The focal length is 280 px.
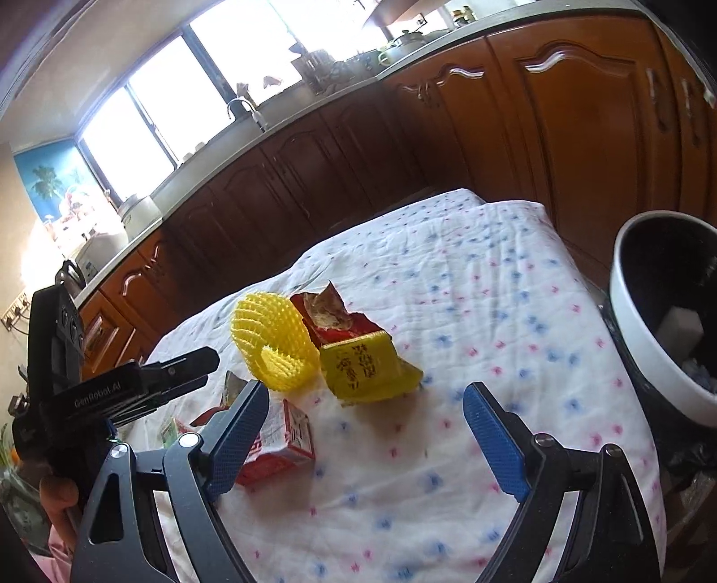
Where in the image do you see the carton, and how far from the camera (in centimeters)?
(282, 444), 17.5 centimeters

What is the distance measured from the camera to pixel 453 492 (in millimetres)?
129

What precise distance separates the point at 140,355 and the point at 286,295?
2.786 ft

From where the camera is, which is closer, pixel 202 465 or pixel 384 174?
pixel 202 465

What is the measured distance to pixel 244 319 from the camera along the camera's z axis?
0.23 m

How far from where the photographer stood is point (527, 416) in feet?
0.45

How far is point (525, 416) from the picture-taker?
138mm

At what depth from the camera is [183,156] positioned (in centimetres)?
155.7

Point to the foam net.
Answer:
[274, 345]

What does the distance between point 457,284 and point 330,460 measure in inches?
7.31

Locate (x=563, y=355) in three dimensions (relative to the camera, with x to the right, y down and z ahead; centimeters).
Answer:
(13.3, 3.2, 14.8)

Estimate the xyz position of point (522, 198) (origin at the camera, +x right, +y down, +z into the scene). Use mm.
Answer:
(509, -350, 730)

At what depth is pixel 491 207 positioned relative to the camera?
30.0cm

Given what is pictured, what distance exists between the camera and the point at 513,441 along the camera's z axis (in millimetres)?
71

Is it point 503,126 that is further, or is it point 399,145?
point 399,145

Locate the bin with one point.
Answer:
(663,323)

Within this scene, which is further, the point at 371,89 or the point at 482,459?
the point at 371,89

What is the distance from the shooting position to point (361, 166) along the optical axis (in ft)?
4.40

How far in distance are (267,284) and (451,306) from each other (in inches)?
12.29

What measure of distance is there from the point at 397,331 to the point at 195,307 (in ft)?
4.51
